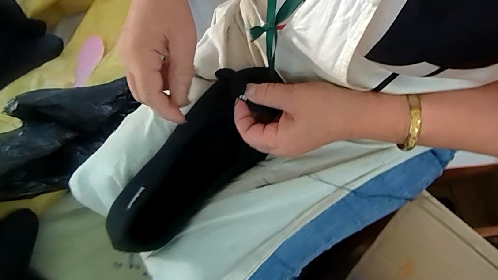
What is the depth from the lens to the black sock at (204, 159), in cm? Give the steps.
Edges: (274, 70), (128, 252)
Actual size parallel to the image plane ≈ 25.0 cm
Apparent size = sqrt((274 - 128)^2 + (252 - 70)^2) = 233 px
Focal length ≈ 300 px
Depth = focal length * actual size / apparent size = 300 * 25.0 / 233 = 32.2 cm
